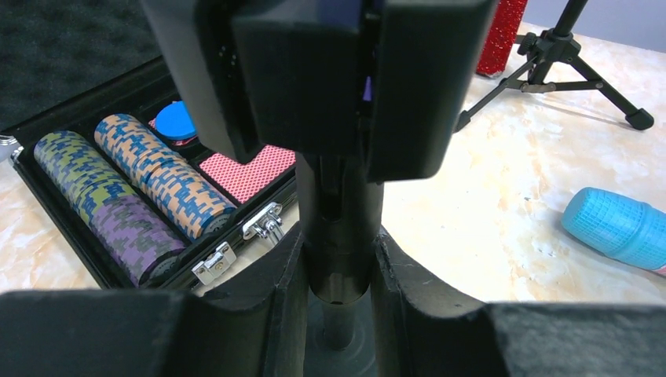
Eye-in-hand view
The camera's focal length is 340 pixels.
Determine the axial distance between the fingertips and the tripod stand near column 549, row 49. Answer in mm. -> 227 mm
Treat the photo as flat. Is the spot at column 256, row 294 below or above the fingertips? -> below
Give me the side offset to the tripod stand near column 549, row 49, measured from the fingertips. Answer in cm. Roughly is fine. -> 20 cm to the right
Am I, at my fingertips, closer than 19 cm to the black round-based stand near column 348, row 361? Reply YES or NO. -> YES
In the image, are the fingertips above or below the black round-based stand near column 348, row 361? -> above
